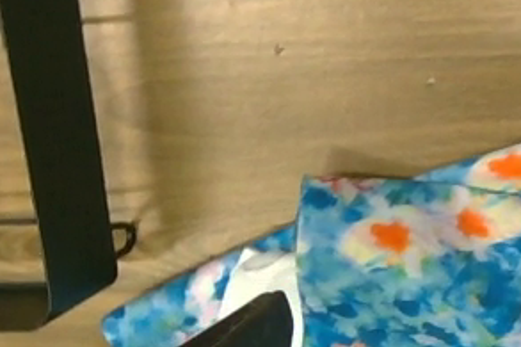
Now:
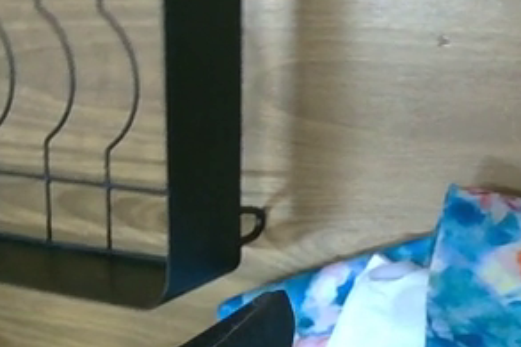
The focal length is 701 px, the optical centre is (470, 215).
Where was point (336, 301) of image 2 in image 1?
[215, 296]
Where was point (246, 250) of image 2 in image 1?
[121, 263]
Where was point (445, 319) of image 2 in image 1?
[317, 294]
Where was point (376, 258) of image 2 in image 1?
[246, 252]
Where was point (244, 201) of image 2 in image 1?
[113, 218]
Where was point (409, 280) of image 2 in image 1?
[279, 265]
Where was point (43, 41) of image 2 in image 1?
out of view
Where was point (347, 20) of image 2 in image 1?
[187, 39]
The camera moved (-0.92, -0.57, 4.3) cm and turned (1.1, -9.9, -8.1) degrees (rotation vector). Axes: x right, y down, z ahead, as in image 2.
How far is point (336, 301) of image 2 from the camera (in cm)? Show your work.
Same point in image 1: (215, 296)
Lens distortion: small
Without the rotation = (215, 296) rotated by (-1.1, 9.9, 8.1) degrees = (335, 279)
Shift in y = 279 − 301 = -22 px
Pixels from centre = 279 − 215 = 64 px
Depth = (focal length × move down − pixels from centre × move ahead) / shift = (701 × (-0.57) − 64 × 4.3) / (-22) = (-399.57 − 275.2) / (-22) = -674.77 / (-22) = 30.7 cm
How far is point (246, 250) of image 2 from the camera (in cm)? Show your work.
Same point in image 1: (121, 263)
Lens distortion: small
Without the rotation = (121, 263) rotated by (-1.1, 9.9, 8.1) degrees = (257, 235)
Shift in y = 235 − 250 = -15 px
Pixels from centre = 235 − 215 = 20 px
Depth = (focal length × move down − pixels from centre × move ahead) / shift = (701 × (-0.57) − 20 × 4.3) / (-15) = (-399.57 − 86) / (-15) = -485.57 / (-15) = 32.4 cm
